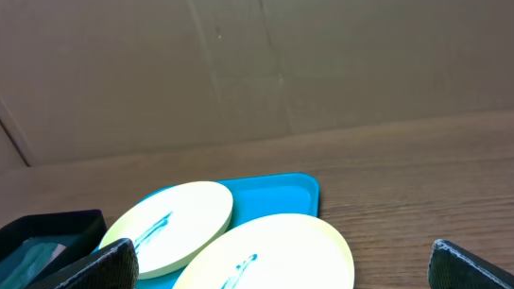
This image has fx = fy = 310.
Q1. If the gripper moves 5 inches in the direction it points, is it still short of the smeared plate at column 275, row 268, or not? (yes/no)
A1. Yes

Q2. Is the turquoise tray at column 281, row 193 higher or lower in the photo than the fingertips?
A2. Higher

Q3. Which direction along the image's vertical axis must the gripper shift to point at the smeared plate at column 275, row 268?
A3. down

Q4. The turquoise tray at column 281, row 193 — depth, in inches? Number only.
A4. 17.9

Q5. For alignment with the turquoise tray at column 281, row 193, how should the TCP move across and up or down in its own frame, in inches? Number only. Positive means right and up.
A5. [-0.1, -7.2]

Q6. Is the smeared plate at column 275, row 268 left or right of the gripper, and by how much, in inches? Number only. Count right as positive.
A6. -0.3

